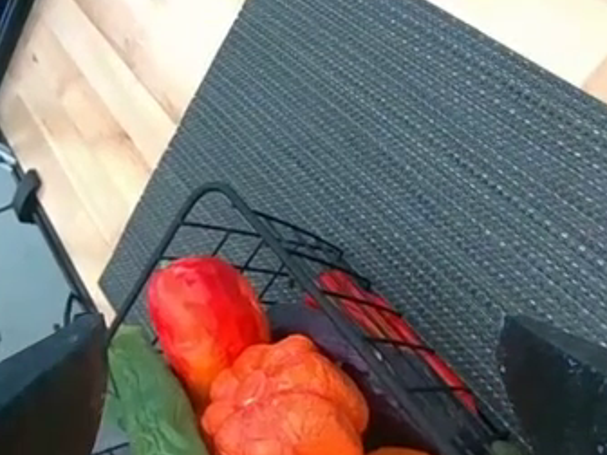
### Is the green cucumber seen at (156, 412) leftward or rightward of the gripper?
Left.

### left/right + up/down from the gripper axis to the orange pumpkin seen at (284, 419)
Right by 1 millimetre, then down by 109 millimetres.

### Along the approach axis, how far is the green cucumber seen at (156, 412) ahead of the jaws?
About 135 millimetres.

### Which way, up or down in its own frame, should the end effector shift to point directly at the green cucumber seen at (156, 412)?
It's down.

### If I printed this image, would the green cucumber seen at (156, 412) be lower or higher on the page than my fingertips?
In the image, the green cucumber seen at (156, 412) appears lower than the fingertips.

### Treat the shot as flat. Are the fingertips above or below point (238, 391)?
In the shot, the fingertips are above point (238, 391).

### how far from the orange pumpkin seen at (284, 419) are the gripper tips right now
About 158 millimetres.

